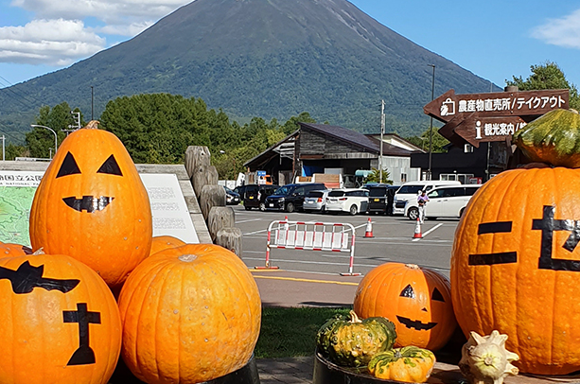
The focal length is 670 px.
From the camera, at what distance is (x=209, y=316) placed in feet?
8.98

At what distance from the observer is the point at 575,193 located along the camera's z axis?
276 cm

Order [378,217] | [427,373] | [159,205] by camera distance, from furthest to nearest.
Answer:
[378,217] → [159,205] → [427,373]

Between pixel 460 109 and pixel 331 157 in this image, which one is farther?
pixel 331 157

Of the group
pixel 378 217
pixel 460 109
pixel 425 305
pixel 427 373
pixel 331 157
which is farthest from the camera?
pixel 331 157

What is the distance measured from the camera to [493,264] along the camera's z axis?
2808 mm

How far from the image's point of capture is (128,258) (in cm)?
301

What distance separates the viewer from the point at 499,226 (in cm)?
283

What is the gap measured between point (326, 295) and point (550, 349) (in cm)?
879

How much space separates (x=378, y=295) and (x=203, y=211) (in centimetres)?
502

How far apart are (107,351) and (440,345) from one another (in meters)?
1.58

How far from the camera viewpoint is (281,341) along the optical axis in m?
7.47

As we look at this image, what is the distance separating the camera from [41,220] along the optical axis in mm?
2961

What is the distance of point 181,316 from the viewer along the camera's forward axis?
8.91 ft

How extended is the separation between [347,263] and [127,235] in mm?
13943

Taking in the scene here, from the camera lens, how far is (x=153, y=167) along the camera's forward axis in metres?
8.36

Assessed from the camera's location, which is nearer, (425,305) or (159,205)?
(425,305)

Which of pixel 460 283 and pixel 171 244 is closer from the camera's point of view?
pixel 460 283

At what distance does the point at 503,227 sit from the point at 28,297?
190cm

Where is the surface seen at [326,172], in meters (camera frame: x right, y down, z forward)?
(3.47, -1.83, 63.20)

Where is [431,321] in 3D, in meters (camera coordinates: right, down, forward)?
(0.68, 0.62, 3.23)

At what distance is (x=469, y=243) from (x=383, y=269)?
2.25 feet

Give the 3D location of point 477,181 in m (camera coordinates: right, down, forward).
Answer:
(11.75, -0.69, 42.27)
